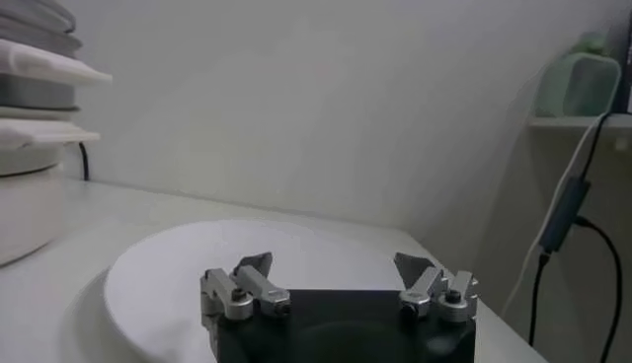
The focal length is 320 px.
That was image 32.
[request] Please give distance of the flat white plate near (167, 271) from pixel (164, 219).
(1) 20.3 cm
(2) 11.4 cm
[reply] 1
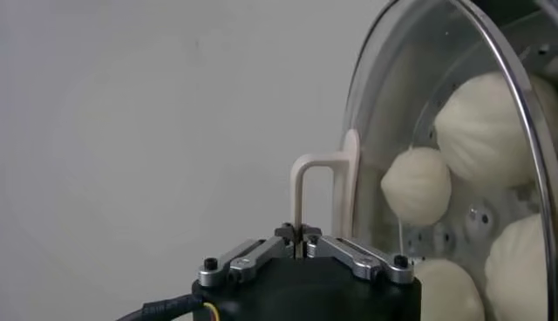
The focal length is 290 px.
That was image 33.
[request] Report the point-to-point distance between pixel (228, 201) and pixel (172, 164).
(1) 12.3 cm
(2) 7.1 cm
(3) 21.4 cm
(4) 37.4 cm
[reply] 1
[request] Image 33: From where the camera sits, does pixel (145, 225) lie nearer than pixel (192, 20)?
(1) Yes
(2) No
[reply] 2
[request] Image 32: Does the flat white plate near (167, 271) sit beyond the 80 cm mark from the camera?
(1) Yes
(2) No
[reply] 2
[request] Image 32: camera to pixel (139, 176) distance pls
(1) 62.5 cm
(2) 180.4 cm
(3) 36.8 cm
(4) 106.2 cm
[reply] 1
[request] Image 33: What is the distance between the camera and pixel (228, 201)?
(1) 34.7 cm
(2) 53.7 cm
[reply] 2
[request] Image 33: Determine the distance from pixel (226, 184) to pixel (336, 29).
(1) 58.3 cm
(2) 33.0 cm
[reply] 2
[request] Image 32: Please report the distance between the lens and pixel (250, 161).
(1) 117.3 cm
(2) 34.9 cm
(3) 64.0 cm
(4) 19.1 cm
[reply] 3
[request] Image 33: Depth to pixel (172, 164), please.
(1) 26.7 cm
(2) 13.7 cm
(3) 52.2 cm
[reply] 3
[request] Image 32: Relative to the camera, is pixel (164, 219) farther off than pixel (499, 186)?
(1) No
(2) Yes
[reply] 1
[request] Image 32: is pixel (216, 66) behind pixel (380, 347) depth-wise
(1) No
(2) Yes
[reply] 2
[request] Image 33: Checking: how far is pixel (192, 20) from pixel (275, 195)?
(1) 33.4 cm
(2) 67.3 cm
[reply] 1
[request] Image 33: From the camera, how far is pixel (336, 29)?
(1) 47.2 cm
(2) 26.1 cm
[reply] 1
